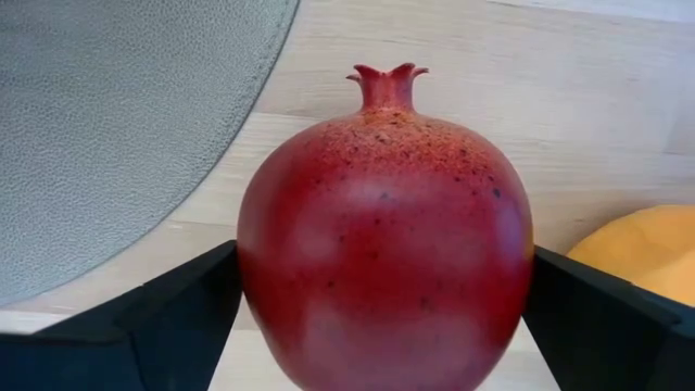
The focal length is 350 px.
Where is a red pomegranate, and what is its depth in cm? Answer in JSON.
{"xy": [387, 235], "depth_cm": 6.6}
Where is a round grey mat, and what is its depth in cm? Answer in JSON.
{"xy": [109, 120], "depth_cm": 13.7}
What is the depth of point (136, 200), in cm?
14.5
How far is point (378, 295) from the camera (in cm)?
6.7
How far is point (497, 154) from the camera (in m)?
0.077
